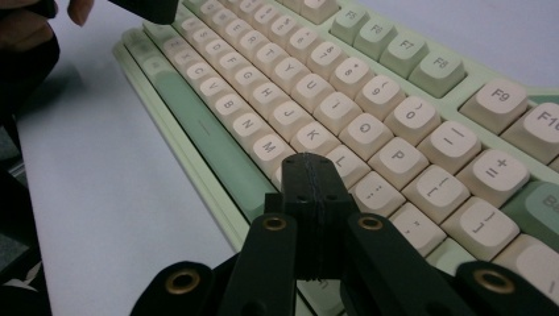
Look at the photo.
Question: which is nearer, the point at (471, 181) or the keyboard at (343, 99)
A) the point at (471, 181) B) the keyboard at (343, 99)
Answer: A

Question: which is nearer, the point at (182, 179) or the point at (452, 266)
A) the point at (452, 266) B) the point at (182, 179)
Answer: A

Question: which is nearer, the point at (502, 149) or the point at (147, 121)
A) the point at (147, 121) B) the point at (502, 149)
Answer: B

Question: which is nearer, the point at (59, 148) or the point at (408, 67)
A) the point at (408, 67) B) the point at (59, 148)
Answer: A

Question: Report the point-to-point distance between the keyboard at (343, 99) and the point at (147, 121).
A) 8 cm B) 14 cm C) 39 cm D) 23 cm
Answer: B

